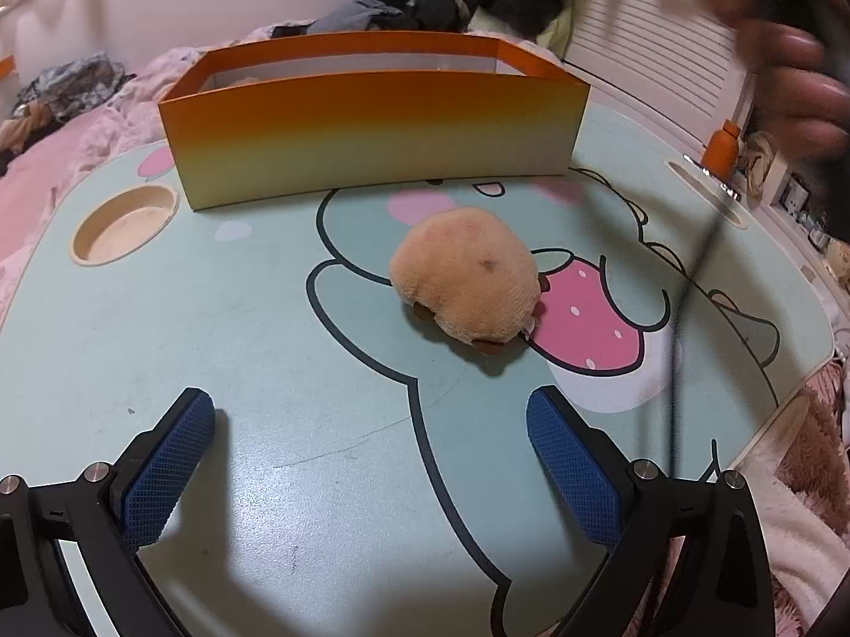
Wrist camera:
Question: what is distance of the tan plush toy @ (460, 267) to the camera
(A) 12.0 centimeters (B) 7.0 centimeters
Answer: A

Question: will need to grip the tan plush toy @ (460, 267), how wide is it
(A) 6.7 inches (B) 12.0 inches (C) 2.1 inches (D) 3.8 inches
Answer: C

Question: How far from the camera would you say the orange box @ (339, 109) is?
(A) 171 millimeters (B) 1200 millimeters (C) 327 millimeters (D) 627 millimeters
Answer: A

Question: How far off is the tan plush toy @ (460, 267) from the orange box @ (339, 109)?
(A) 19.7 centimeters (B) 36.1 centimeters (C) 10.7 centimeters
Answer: C

